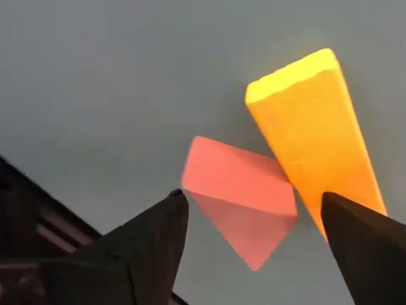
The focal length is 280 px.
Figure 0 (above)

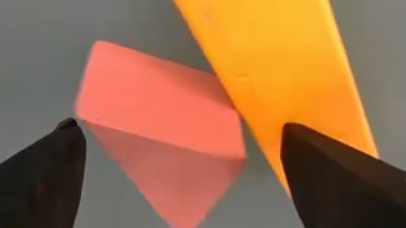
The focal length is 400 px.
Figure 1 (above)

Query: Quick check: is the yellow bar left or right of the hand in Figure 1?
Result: Right
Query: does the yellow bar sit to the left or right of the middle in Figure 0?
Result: Right
